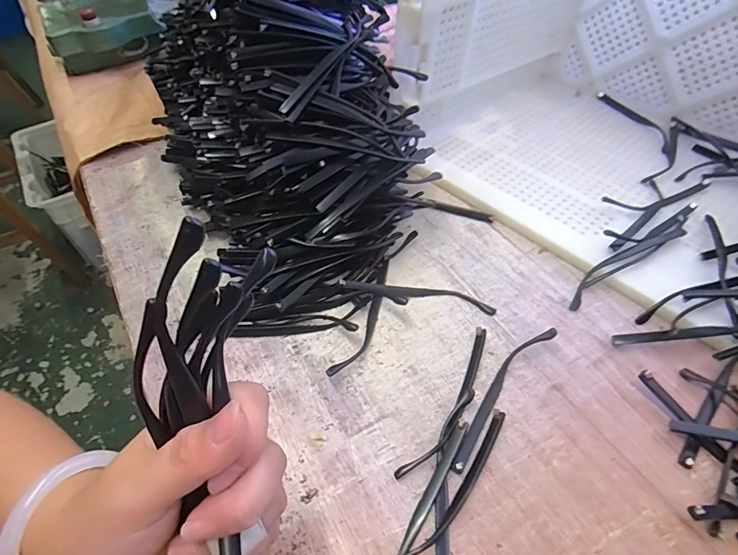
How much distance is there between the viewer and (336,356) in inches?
13.94

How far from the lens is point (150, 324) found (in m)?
0.15

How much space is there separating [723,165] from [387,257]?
391mm

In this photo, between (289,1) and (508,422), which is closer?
(508,422)

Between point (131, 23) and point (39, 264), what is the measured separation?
45.39 inches

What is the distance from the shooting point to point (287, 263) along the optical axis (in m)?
0.38

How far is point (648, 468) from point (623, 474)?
0.062 feet

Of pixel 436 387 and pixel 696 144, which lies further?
pixel 696 144

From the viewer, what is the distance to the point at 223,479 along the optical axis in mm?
158

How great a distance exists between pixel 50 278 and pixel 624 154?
5.199ft

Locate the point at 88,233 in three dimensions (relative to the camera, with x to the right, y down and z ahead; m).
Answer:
(-0.846, -0.132, 1.276)

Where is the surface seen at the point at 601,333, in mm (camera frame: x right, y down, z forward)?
(193, 47, 366)

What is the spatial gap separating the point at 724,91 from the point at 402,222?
0.40 metres

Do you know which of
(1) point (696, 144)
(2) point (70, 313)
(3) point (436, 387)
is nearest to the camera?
(3) point (436, 387)

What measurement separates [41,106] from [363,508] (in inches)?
100.97

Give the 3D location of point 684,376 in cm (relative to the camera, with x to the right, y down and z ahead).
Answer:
(24.3, 7.6, 34.0)

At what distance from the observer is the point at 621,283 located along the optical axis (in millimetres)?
387

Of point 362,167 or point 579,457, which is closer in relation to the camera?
point 579,457

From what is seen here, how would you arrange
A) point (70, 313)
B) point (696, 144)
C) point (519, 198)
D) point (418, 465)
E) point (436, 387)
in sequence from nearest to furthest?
point (418, 465), point (436, 387), point (519, 198), point (696, 144), point (70, 313)

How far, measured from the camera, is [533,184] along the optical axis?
47.1cm

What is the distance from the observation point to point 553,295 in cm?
39.2

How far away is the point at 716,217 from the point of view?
1.451 feet

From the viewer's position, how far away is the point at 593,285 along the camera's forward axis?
15.55 inches
